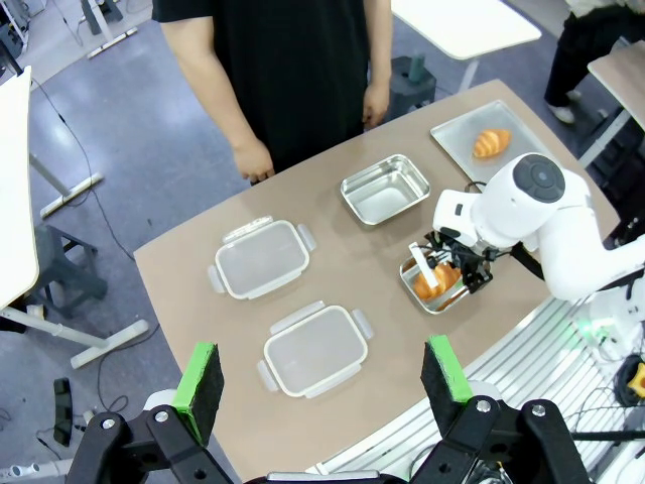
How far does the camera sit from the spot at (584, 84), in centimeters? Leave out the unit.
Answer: 227.5
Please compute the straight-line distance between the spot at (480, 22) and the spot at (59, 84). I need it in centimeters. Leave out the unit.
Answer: 306.0
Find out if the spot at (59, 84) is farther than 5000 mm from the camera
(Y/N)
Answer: N
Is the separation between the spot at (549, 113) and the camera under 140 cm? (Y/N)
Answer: N
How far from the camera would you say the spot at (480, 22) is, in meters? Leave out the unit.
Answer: 1.163
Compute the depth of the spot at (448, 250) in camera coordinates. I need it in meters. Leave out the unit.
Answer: 0.540
